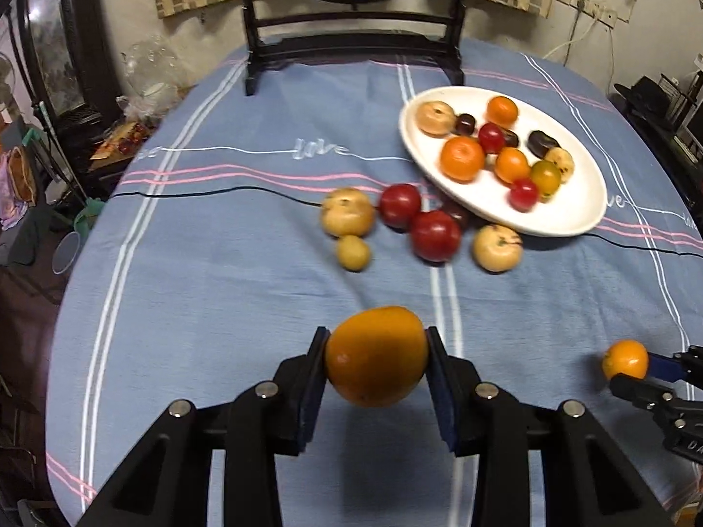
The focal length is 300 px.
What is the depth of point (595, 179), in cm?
28.0
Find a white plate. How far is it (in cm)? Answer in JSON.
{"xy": [575, 209], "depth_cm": 27.2}
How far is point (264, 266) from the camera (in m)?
0.228
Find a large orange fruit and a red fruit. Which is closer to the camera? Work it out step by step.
Large orange fruit: pixel (618, 353), depth: about 14.4 cm
Red fruit: pixel (400, 200), depth: about 23.7 cm
Depths: 14.4 < 23.7
Closer to the camera: large orange fruit
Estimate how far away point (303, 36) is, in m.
0.385
